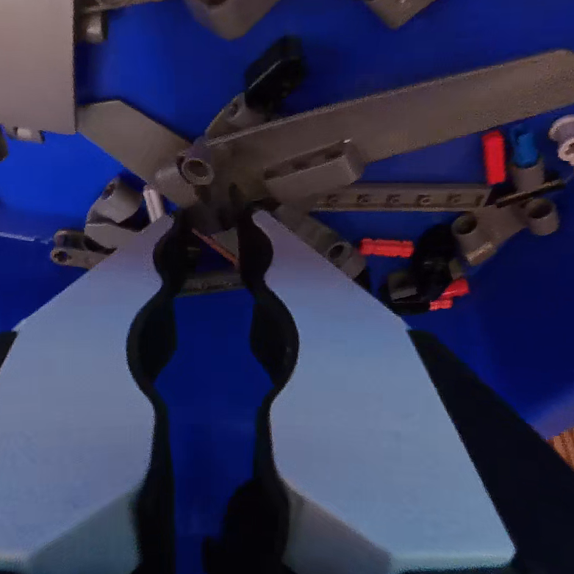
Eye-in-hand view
The estimated depth of the long pointed panel near x=389, y=121 from the camera is 14cm.
The distance from the camera to the surface at x=279, y=267 comes out to 11cm.
Looking at the surface at x=95, y=458 and the surface at x=341, y=345, what sits nearer the lens is the surface at x=95, y=458.
